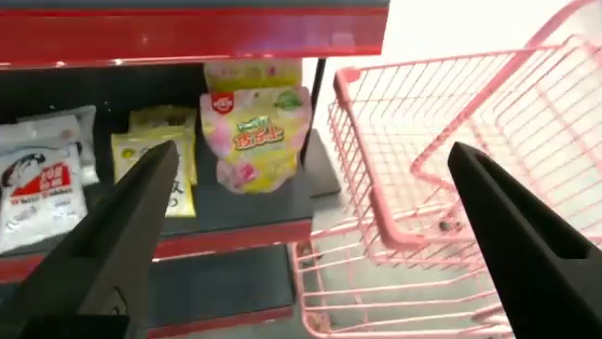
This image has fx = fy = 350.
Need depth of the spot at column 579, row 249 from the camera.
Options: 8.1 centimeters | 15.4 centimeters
8.1 centimeters
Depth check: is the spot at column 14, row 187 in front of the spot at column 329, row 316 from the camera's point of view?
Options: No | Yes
Yes
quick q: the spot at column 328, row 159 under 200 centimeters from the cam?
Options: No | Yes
Yes
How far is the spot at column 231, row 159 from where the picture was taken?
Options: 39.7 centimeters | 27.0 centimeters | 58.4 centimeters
58.4 centimeters
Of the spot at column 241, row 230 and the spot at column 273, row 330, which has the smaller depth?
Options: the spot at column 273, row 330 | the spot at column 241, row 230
the spot at column 241, row 230
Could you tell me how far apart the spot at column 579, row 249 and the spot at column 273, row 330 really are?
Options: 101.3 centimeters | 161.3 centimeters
101.3 centimeters
